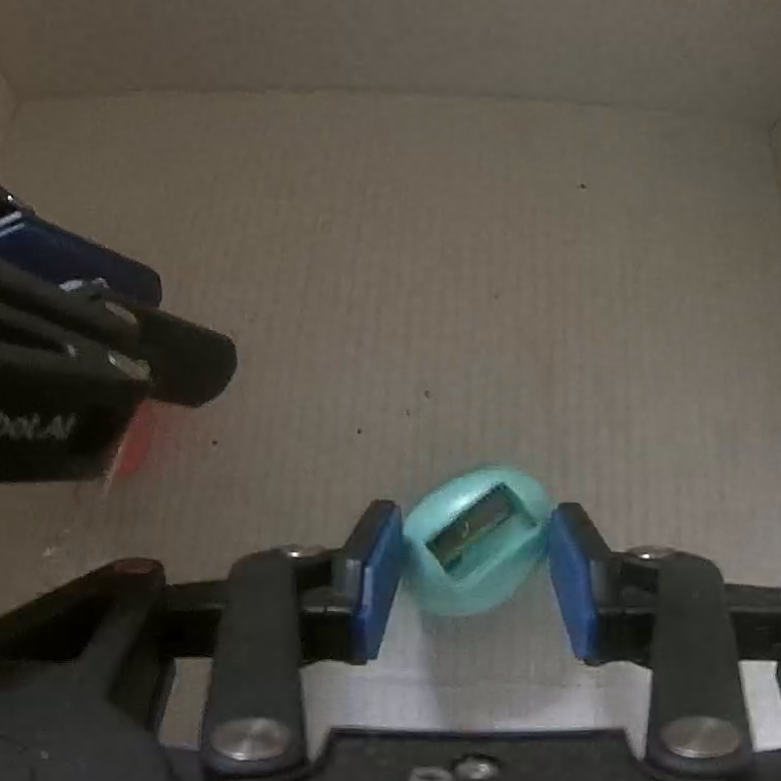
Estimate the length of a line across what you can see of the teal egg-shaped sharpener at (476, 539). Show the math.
True size ≈ 2.6 cm
Endpoints: (448, 481), (506, 599)
Apparent size = √((506 − 448)² + (599 − 481)²) = 131 px
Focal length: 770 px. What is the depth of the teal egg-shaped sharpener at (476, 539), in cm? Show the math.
Distance = focal length × true size / apparent size = 770 × 2.6 / 131 = 15.3 cm
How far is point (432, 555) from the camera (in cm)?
13.8
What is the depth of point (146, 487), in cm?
18.3
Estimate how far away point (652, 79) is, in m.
0.232
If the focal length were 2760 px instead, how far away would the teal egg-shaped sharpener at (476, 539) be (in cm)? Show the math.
Distance = focal length × true size / apparent size = 2760 × 2.6 / 131 = 54.8 cm
